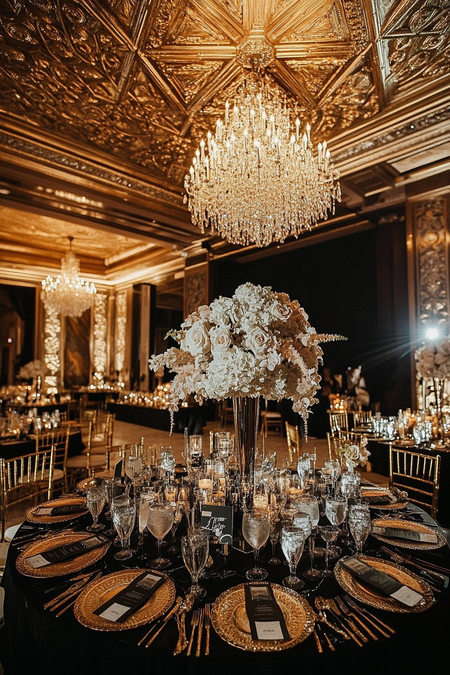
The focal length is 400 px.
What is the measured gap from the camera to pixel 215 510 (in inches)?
61.1

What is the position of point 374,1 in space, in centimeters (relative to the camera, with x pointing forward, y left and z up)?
(348, -129, 289)

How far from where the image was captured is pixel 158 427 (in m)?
9.17

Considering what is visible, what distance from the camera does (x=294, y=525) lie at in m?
1.38

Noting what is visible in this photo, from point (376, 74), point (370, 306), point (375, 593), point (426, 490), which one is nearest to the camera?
point (375, 593)

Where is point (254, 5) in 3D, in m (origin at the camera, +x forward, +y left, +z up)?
(3.58, -0.26, 2.94)

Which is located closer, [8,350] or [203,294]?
[203,294]

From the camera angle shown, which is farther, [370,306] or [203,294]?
[203,294]

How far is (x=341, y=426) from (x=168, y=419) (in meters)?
4.40

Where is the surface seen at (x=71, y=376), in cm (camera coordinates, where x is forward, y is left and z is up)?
(1272, 483, -123)

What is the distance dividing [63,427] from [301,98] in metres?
5.28

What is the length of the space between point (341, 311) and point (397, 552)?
24.3ft

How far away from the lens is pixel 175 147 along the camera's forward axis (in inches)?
232

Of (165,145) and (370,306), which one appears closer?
(165,145)

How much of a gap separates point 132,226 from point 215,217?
375cm

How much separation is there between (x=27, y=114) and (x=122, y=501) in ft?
17.3

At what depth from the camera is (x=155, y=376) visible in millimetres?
11961

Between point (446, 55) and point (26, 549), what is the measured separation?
5.39 meters

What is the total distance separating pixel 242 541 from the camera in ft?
5.47

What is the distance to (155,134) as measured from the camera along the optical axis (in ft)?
18.2

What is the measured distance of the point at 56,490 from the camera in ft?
14.4

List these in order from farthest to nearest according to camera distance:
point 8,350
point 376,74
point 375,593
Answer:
point 8,350 → point 376,74 → point 375,593

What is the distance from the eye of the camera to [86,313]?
43.6 ft
